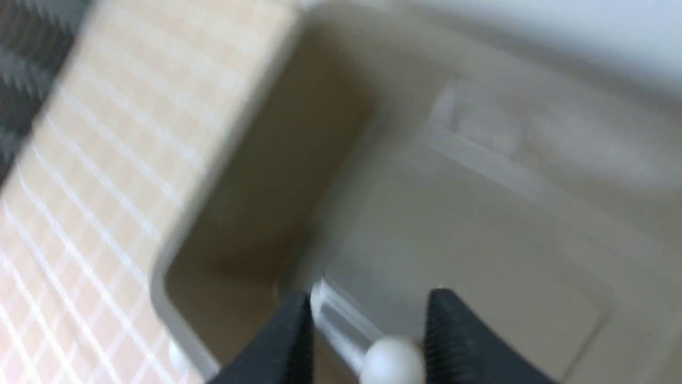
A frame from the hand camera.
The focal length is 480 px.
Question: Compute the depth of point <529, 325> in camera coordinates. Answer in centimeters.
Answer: about 29.9cm

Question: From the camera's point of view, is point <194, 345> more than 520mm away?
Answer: no

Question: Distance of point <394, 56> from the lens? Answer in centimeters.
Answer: about 29.1cm

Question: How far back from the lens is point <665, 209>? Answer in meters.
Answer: about 0.241m

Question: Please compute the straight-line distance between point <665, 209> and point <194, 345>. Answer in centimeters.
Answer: about 27.9cm

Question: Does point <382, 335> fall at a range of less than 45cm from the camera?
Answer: yes

